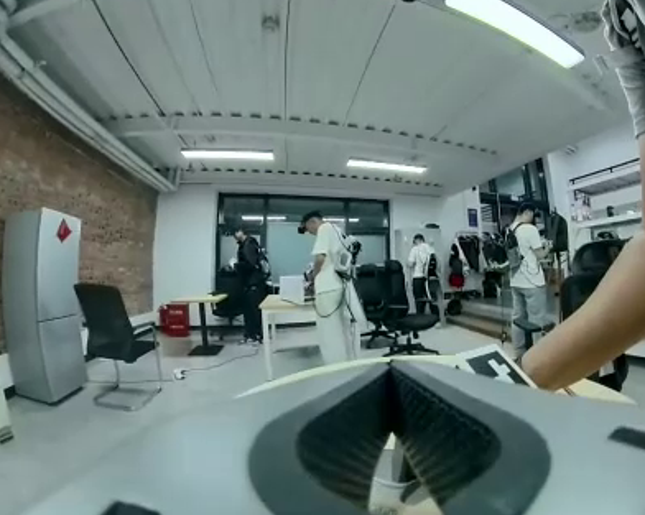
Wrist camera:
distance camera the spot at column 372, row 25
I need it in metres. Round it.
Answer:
1.37 metres.
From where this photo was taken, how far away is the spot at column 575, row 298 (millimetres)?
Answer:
761 millimetres.
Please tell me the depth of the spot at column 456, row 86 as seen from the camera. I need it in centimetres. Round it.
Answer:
184 centimetres.
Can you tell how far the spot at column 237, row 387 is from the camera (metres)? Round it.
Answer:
2.29 metres.
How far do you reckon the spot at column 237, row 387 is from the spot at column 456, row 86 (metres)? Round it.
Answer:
3.63 metres.
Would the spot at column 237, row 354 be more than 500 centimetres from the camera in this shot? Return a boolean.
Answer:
False
